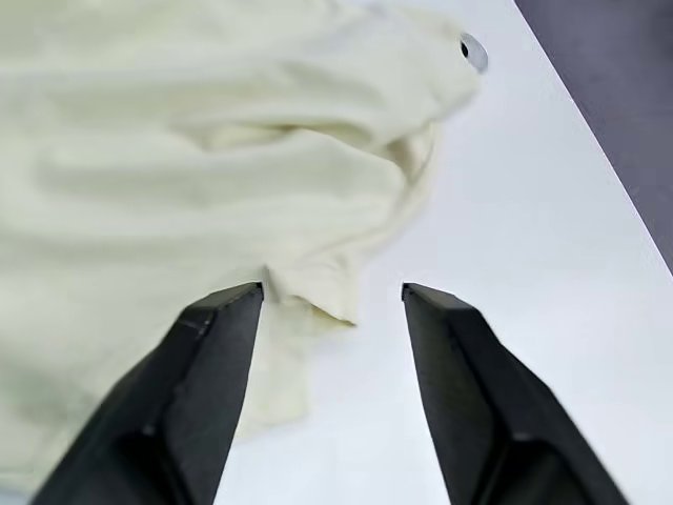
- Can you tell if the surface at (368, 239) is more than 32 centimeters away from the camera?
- no
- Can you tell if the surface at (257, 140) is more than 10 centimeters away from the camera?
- yes
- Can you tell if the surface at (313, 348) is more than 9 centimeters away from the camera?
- yes
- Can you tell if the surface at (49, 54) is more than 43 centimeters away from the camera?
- no
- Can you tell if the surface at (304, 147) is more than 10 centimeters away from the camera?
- yes
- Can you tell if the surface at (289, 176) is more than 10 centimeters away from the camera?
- yes
